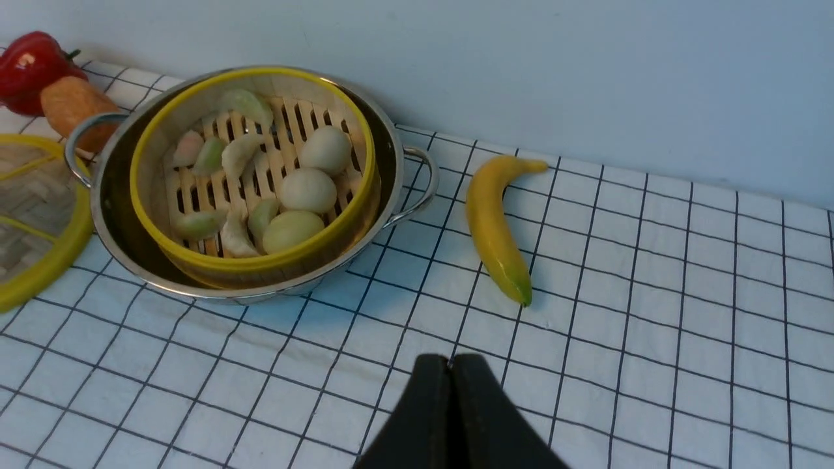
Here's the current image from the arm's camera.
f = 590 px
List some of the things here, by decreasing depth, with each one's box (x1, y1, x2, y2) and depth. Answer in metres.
1. red bell pepper: [0, 31, 88, 116], 0.640 m
2. brown potato: [40, 76, 121, 153], 0.626 m
3. yellow steamer basket: [130, 67, 381, 289], 0.589 m
4. yellow round lid: [0, 134, 93, 313], 0.577 m
5. dumpling: [219, 89, 274, 129], 0.575 m
6. dumpling: [171, 130, 203, 168], 0.559 m
7. yellow banana: [466, 155, 548, 307], 0.555 m
8. dumpling: [192, 136, 225, 177], 0.550 m
9. dumpling: [221, 134, 265, 187], 0.539 m
10. white egg: [298, 126, 351, 177], 0.531 m
11. silver metal pot: [65, 68, 439, 305], 0.526 m
12. dumpling: [173, 210, 227, 241], 0.514 m
13. white egg: [279, 167, 337, 214], 0.508 m
14. dumpling: [247, 198, 280, 250], 0.507 m
15. dumpling: [220, 207, 260, 258], 0.492 m

